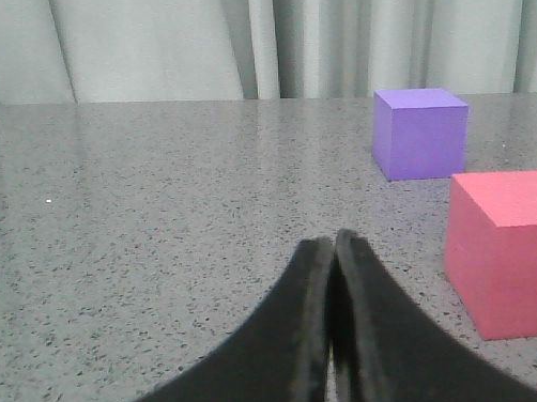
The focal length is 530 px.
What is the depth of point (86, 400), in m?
0.21
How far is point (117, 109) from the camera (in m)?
0.60
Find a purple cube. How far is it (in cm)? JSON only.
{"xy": [419, 122], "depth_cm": 40.4}
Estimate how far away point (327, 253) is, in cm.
11.1
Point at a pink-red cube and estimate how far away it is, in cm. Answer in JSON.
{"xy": [534, 247], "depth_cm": 23.3}
